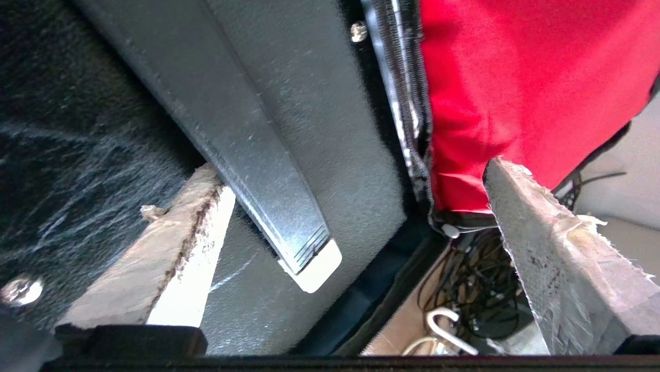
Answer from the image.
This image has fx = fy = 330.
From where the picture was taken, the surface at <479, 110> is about 19.6 cm away.
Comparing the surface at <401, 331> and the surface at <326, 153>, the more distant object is the surface at <401, 331>.
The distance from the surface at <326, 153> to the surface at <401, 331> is 52.1 cm.
